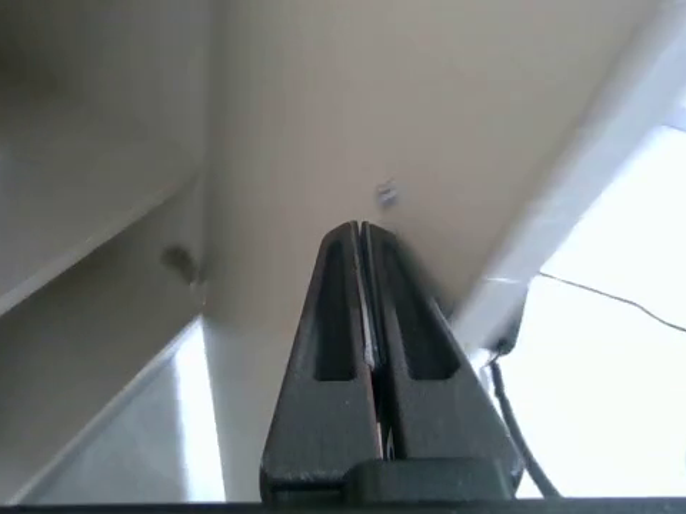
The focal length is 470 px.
Q1. Which of point (117, 273) and point (10, 104) is at the front, depth-wise?
A1. point (10, 104)

Q2. distance from camera to point (187, 116)?
A2. around 0.496 m

Q3. Depth reading at point (626, 371)?
A3. around 1.015 m

Q4. Compare the depth of point (540, 401) and point (106, 63); which is closer to the camera?
A4. point (106, 63)

